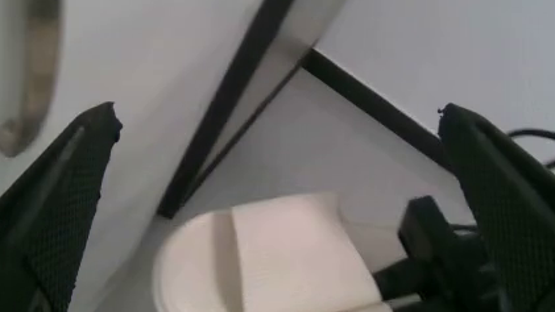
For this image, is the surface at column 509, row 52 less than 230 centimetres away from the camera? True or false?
true

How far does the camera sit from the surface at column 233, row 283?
~27.8 centimetres

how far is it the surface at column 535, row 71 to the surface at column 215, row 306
~108.0 centimetres

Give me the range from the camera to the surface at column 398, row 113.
~122.7 centimetres

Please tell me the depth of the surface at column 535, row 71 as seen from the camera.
~106.7 centimetres

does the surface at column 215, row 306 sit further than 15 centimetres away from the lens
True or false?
true

